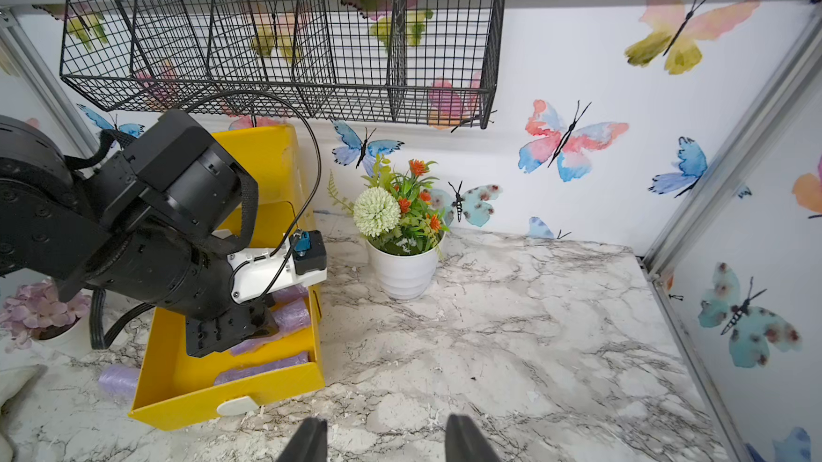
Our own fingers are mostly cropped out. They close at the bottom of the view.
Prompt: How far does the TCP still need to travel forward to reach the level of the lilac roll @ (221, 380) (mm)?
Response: 189 mm

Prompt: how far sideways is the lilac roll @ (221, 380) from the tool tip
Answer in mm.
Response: left 175 mm

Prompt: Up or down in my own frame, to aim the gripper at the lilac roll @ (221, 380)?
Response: down

